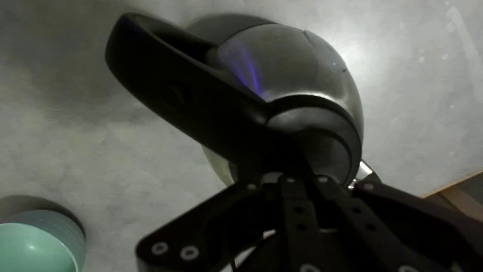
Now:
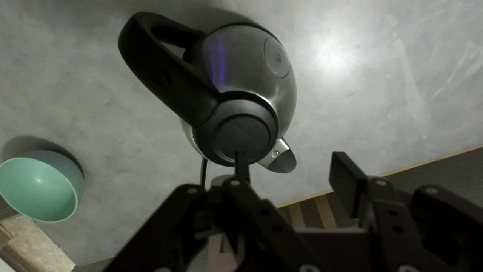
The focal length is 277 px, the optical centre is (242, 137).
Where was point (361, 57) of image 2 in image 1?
[408, 38]
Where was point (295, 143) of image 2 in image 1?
hidden
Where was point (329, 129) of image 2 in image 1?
[378, 134]
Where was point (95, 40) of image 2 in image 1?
[79, 69]
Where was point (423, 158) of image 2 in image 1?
out of view
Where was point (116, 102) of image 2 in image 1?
[113, 140]
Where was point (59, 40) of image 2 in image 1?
[36, 75]
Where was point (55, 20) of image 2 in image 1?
[29, 52]
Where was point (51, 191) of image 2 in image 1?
[47, 258]
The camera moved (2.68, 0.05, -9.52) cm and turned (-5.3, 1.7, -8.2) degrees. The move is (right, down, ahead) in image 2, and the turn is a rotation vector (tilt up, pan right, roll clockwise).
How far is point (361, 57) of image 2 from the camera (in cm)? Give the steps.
Same point in image 1: (408, 38)
Lens distortion: small
Without the rotation = (408, 38) rotated by (5.3, -1.7, 8.2) degrees = (417, 35)
Shift in x = 417 - 361 = 56 px
Pixels from centre = 417 - 242 = 175 px
Depth = (focal length · move right - pixels from centre · move ahead) / shift = (277 · 2.68 - 175 · (-9.52)) / 56 = (742.36 - (-1666)) / 56 = 2408.36 / 56 = 43.0 cm
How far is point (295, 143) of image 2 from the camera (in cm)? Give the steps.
Same point in image 1: hidden, so can't triangulate
Estimated depth ≈ 50.9 cm
